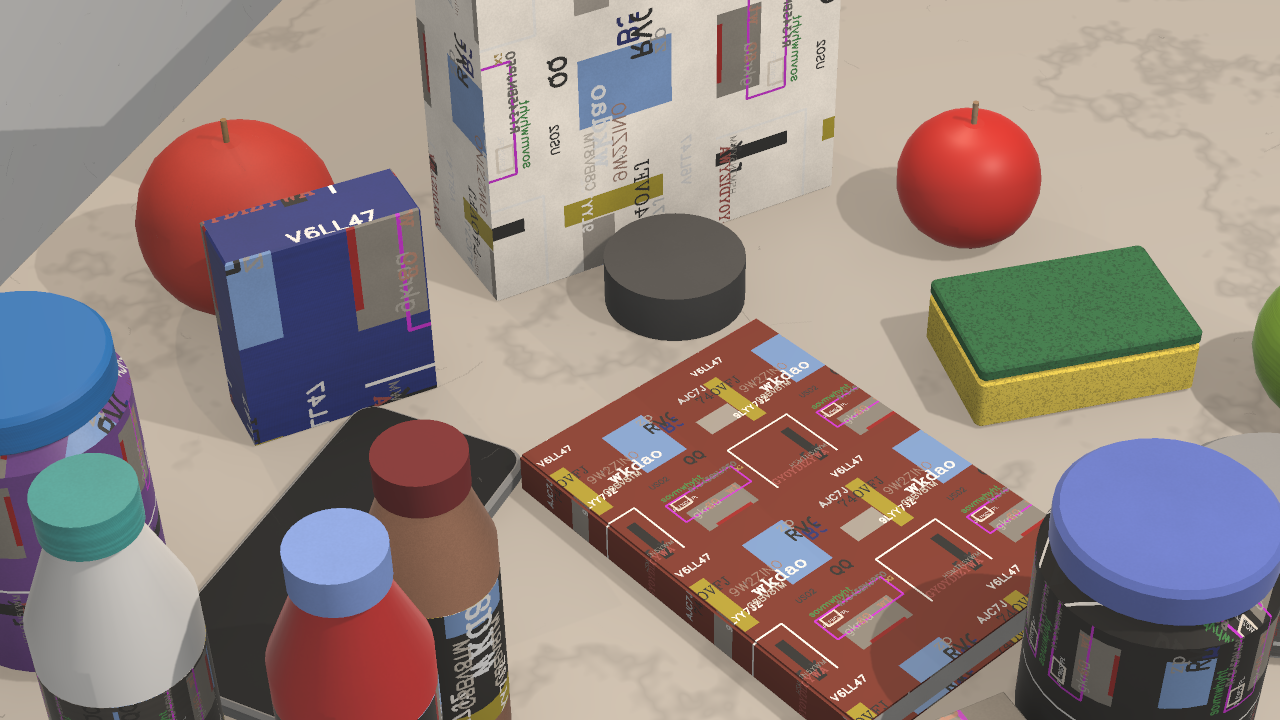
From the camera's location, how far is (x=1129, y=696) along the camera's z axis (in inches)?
26.59

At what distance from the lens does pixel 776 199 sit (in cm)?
96.1

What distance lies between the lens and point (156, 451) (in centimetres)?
84.7

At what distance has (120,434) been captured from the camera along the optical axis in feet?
2.357

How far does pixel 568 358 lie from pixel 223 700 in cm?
21.6

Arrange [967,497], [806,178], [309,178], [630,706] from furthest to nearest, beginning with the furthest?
[806,178] → [309,178] → [967,497] → [630,706]

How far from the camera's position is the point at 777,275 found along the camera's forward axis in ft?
3.037

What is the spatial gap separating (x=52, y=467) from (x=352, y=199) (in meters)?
0.231

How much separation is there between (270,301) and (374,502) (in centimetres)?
16.0

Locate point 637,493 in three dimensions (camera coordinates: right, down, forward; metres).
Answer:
(-0.001, 0.048, 0.801)

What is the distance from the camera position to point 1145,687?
671 mm

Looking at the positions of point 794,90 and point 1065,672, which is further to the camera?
point 794,90

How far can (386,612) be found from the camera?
61.7 cm

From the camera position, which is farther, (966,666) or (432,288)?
(432,288)

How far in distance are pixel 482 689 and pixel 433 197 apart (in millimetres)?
296

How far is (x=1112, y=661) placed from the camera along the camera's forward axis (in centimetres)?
67.0

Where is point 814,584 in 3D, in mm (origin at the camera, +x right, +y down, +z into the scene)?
(60, 78, 765)
